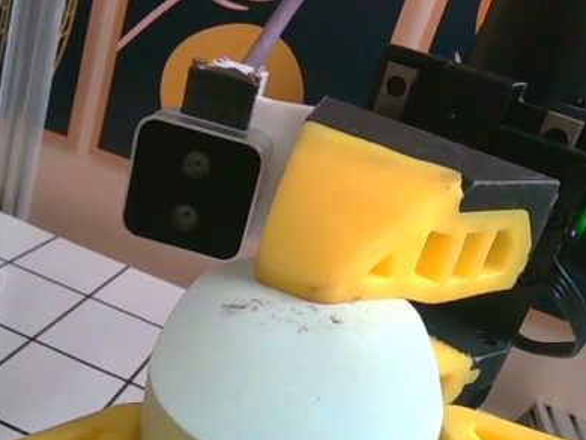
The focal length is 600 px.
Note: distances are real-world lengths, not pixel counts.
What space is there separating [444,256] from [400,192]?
0.69 inches

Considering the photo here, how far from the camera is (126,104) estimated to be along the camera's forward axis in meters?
0.733

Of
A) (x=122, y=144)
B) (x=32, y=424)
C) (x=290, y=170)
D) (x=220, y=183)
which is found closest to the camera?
(x=290, y=170)

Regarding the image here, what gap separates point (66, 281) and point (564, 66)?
57.3 centimetres

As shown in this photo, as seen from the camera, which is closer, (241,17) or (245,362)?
(245,362)

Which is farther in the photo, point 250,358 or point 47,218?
point 47,218

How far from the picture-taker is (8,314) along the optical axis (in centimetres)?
56.3

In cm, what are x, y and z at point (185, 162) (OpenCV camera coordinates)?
(-3.4, -1.8, 18.8)

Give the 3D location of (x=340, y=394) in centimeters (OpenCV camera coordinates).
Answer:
(0.6, 2.2, 7.6)

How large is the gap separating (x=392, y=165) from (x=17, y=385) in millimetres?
473

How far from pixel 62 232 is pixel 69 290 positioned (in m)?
0.189

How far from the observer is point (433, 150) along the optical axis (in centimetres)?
12.0

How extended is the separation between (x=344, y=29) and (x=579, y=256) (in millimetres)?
476

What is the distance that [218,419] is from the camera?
0.232 ft

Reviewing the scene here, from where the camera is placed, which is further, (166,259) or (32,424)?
(166,259)

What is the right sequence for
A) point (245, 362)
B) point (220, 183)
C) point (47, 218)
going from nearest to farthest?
point (245, 362)
point (220, 183)
point (47, 218)

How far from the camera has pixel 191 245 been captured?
0.197 metres

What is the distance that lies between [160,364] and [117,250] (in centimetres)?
74.1

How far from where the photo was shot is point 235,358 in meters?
0.079

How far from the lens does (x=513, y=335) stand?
15.8 cm

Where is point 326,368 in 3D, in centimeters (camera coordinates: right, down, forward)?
(0.4, 2.0, 7.9)

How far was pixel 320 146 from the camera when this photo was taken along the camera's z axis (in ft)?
0.366

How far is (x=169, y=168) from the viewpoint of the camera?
7.44 inches
